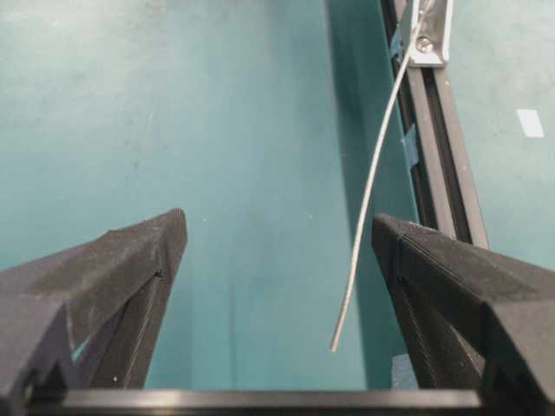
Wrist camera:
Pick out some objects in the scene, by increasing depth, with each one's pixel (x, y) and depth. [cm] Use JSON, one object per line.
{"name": "blue tape piece", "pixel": [409, 142], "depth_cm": 25.4}
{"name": "metal corner bracket", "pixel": [432, 46], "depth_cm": 26.3}
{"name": "blue tape piece", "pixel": [396, 47], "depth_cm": 27.6}
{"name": "white paper piece", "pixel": [530, 120], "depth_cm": 29.8}

